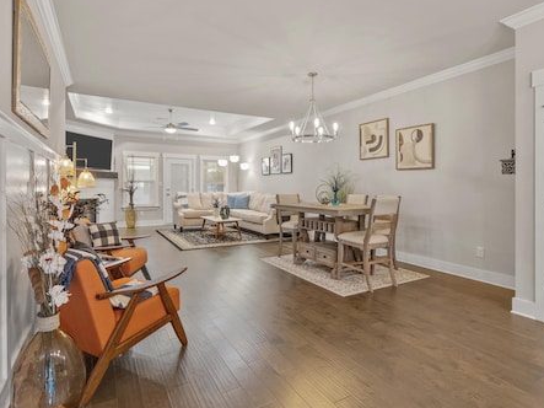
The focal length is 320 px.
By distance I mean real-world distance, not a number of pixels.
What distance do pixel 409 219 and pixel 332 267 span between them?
153cm

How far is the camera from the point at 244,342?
2502 millimetres

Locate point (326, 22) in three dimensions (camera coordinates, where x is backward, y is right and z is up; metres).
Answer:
(-2.87, 0.51, 1.68)

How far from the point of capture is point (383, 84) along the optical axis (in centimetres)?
465

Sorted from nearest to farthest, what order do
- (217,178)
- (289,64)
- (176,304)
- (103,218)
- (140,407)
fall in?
(140,407) < (176,304) < (289,64) < (103,218) < (217,178)

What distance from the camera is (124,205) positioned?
30.5 feet

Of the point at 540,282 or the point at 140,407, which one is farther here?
the point at 540,282

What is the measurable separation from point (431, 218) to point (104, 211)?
25.5 feet

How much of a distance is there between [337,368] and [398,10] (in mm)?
2855

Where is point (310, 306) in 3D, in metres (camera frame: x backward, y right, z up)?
(-3.20, 0.38, -1.00)

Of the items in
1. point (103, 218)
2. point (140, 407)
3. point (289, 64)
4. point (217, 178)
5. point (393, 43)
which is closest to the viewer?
point (140, 407)

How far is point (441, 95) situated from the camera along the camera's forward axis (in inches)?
166

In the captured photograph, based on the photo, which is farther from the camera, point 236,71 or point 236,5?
point 236,71

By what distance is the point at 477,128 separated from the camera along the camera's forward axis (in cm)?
385

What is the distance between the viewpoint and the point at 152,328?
225 cm

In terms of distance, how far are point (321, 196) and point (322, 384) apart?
4.74 meters

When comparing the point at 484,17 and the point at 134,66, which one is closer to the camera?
the point at 484,17

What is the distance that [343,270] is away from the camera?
14.2ft

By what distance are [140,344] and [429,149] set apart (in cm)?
413

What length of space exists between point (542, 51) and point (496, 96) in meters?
1.01

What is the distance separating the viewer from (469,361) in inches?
85.0

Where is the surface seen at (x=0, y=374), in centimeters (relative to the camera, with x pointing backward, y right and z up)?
(-174, -136, -85)

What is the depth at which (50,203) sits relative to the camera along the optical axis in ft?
5.47
